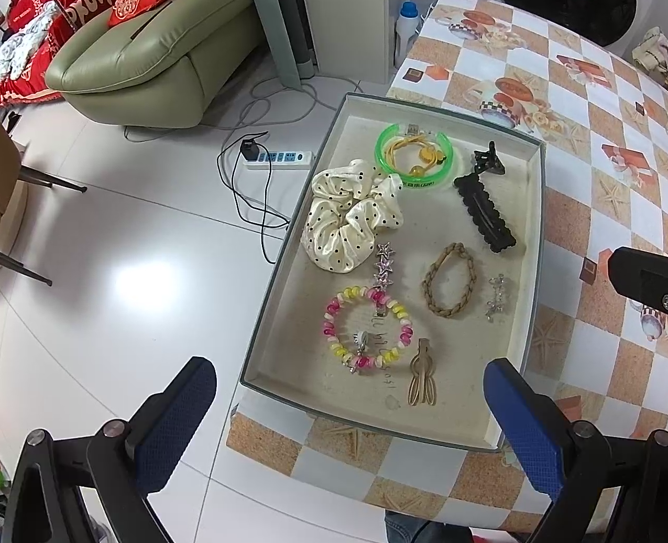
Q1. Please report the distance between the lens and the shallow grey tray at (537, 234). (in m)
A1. approx. 0.245 m

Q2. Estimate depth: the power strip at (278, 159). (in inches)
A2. approx. 38.7 in

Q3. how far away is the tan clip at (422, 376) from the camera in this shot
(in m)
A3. approx. 0.253 m

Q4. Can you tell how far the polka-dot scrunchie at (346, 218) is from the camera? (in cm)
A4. approx. 26.7 cm

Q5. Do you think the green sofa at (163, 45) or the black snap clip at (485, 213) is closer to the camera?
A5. the black snap clip

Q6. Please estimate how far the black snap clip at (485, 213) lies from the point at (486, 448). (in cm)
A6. approx. 20.7 cm

